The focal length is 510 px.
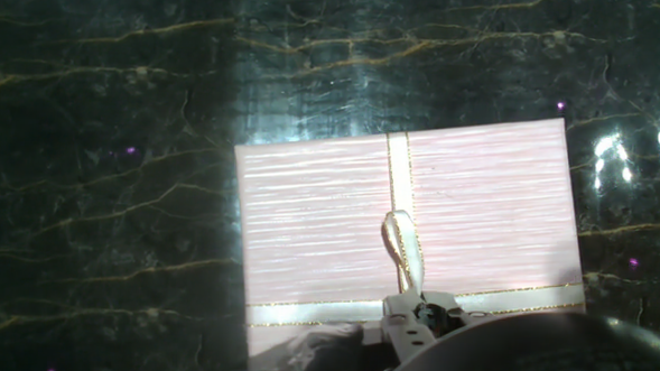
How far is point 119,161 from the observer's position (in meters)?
0.310

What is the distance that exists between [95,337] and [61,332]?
0.82 inches

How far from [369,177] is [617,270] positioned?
0.161 m

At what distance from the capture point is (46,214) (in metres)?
0.306

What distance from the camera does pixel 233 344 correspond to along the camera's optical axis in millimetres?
296

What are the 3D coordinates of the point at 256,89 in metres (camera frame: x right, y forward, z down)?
(-0.046, 0.314, -0.059)

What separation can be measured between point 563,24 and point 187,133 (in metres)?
0.241

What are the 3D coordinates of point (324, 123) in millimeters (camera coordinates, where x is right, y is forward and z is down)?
(-3, 310, -38)

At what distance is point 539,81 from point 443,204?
0.372ft

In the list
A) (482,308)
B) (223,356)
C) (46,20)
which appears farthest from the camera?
(46,20)

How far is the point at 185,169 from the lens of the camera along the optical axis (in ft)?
1.013

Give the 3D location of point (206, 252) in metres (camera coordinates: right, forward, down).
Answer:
(-0.074, 0.302, 0.040)

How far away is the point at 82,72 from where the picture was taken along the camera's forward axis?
0.317 meters

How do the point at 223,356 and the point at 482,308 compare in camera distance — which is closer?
the point at 482,308

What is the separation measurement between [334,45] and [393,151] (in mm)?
90

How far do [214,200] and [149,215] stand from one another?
0.131 ft

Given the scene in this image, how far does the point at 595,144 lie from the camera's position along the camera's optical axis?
306 mm

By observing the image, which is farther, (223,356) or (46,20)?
(46,20)

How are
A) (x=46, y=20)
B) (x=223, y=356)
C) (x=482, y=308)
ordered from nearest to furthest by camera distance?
(x=482, y=308), (x=223, y=356), (x=46, y=20)

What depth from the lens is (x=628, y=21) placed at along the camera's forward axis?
315 millimetres

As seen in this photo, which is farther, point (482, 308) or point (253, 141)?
point (253, 141)

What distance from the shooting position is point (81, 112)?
0.314 m

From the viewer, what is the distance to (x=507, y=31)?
31.6 cm
